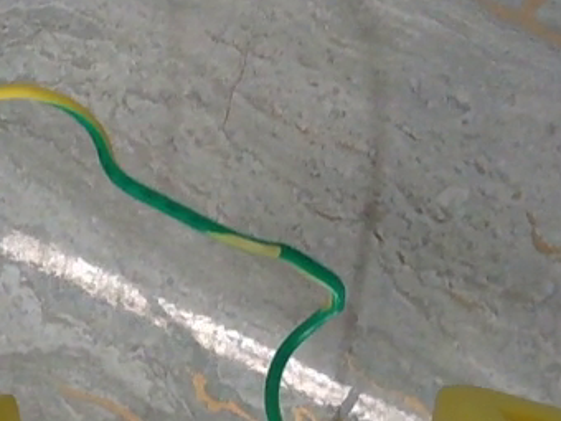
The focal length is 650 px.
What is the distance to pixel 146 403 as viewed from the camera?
0.554 feet

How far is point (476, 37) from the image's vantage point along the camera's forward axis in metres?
0.14

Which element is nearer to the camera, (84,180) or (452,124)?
(452,124)

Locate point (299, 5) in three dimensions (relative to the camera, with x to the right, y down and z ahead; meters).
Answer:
(0.004, -0.047, 0.146)

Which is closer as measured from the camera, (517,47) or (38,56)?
(517,47)

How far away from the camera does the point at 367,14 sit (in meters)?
0.14

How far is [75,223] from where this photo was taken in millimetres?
166

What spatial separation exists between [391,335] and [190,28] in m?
0.09

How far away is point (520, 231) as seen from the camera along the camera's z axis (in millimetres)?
144

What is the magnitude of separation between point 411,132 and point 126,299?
8.2cm

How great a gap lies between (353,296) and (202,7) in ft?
0.25

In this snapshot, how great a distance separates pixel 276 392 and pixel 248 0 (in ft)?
0.31

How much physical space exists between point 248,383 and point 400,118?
0.07 m

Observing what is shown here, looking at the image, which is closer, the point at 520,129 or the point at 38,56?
the point at 520,129

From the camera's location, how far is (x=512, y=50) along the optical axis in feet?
0.46

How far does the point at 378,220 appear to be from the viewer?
5.89 inches

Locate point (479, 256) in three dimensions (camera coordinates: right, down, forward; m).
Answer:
(0.043, 0.010, 0.146)

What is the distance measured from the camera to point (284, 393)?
161mm

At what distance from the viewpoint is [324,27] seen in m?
0.14

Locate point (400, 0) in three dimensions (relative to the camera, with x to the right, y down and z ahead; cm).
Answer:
(2.6, -4.6, 14.1)
